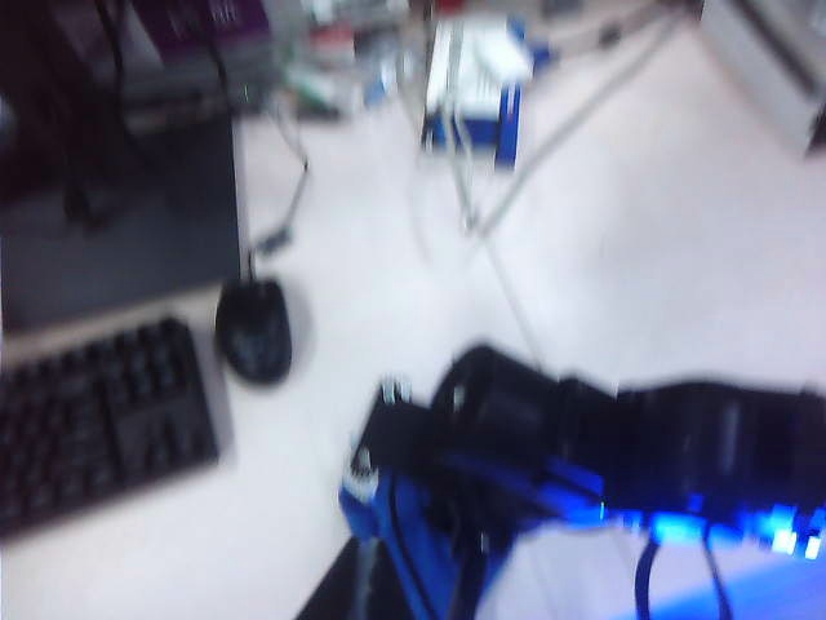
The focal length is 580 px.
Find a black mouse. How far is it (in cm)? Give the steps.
Pixel: (254, 333)
Edge pixels: (247, 278), (258, 385)
Span in pixels = √((258 − 247)² + (385 − 278)²) = 108 px
True span ≈ 10.0 cm
Distance from the camera = focal length × true span / span in pixels = 580 × 10.0 / 108 = 53.7 cm
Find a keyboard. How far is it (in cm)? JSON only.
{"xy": [97, 420], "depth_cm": 47.1}
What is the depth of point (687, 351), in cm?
50.0
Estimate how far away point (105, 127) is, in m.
0.547
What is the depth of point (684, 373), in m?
0.491
